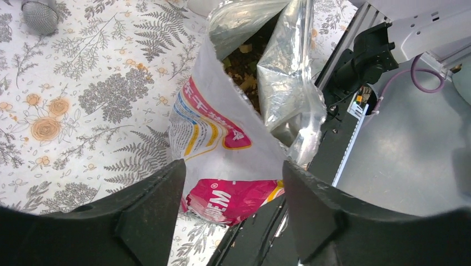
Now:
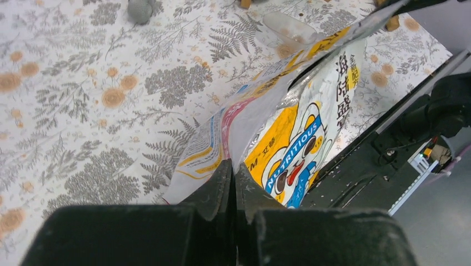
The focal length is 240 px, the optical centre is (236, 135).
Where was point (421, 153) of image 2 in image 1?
[355, 101]
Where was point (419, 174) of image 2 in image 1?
[357, 119]
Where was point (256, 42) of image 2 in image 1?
[187, 31]
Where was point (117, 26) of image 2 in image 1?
[17, 43]
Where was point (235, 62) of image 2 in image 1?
[171, 57]
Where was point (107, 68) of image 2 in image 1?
[24, 97]
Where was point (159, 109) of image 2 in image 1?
[106, 127]
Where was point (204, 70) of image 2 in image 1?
[141, 72]
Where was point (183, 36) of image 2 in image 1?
[105, 39]
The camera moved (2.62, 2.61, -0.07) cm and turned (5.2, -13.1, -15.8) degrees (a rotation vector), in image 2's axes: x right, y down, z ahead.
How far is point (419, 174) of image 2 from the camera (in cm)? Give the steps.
Same point in image 1: (357, 119)
Lens distortion: small
Corrected for the turn = (357, 119) rotated by (-5.2, 13.1, 15.8) degrees = (433, 187)
Shift in x = 433 − 419 = 14 px
Pixels from centre = 433 − 236 = 197 px
Depth = (focal length × move right − pixels from centre × move ahead) ÷ shift = (240 × 2.62 − 197 × (-0.07)) ÷ 14 = (628.8 − (-13.79)) ÷ 14 = 642.59 ÷ 14 = 45.9 cm
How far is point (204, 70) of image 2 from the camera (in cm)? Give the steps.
Same point in image 1: (141, 72)
Lens distortion: small
Corrected for the turn = (141, 72) rotated by (-5.2, 13.1, 15.8) degrees = (217, 83)
Shift in x = 217 − 204 = 13 px
Pixels from centre = 217 − 236 = -19 px
Depth = (focal length × move right − pixels from centre × move ahead) ÷ shift = (240 × 2.62 − (-19) × (-0.07)) ÷ 13 = (628.8 − 1.33) ÷ 13 = 627.47 ÷ 13 = 48.3 cm
